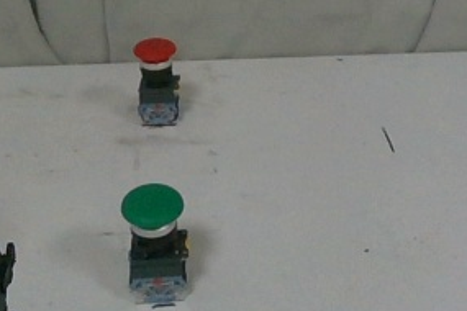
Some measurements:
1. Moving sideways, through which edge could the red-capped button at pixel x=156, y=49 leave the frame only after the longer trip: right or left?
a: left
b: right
b
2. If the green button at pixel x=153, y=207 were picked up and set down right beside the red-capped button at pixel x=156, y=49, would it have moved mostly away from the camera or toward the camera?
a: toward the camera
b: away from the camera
b
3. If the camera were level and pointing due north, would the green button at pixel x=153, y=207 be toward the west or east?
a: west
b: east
a
